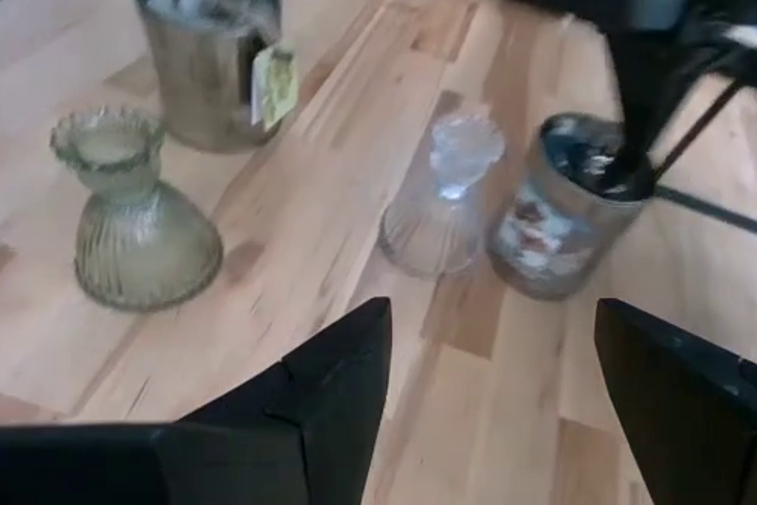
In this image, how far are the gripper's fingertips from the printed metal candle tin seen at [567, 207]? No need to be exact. approx. 7 in
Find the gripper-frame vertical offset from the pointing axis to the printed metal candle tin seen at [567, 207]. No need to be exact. down 1 in
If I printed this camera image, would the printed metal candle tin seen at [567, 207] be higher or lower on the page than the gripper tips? higher
